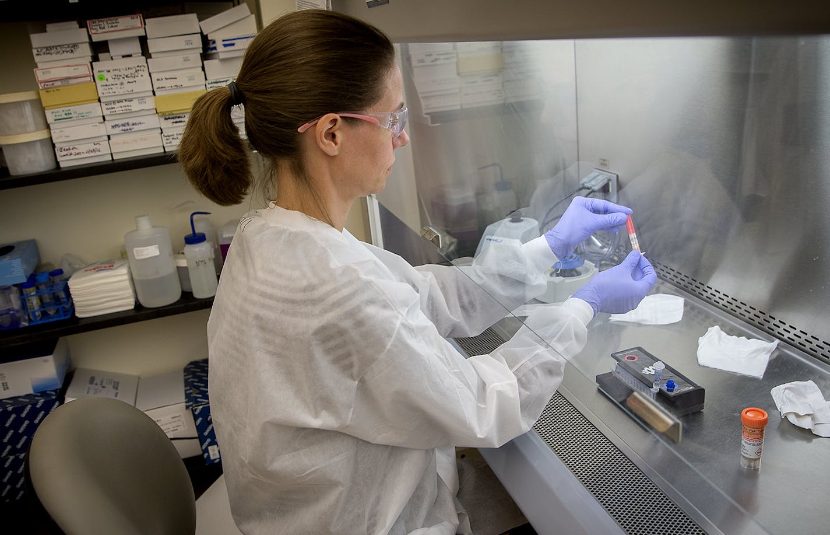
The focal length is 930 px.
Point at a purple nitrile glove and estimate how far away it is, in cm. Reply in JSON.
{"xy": [584, 223], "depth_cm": 154.6}
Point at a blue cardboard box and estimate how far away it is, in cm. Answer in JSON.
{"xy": [201, 408], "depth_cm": 224.6}
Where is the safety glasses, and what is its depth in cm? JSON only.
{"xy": [372, 117], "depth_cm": 139.0}
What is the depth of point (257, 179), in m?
1.50
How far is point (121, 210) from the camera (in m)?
2.33
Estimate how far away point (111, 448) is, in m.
1.41
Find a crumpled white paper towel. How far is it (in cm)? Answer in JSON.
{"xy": [734, 353], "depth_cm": 144.7}
